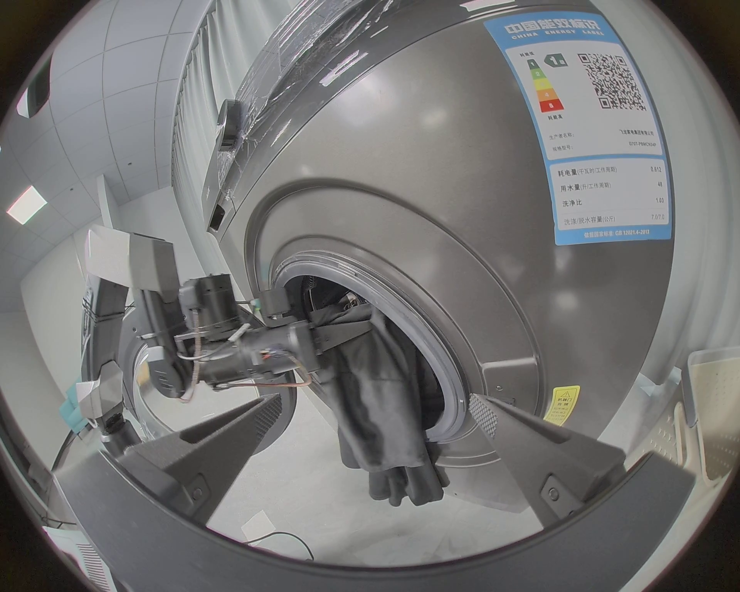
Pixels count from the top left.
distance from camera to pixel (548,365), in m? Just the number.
0.10
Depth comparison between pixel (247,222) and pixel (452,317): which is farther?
pixel (247,222)
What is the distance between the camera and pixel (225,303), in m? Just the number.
0.19
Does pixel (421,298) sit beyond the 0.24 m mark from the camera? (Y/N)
N
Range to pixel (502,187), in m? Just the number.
0.07
